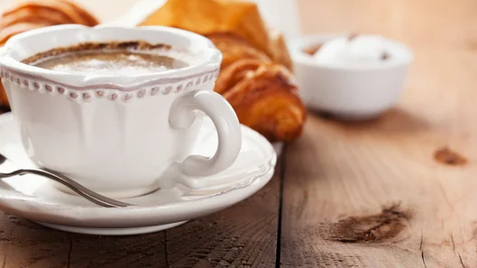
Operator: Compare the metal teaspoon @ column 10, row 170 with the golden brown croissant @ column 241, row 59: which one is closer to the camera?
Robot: The metal teaspoon.
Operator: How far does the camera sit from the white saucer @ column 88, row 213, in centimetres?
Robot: Approximately 51.8 cm.
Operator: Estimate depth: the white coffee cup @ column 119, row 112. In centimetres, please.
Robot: Approximately 53.6 cm.
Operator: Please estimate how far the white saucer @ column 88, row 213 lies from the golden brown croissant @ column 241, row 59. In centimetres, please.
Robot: Approximately 19.4 cm.
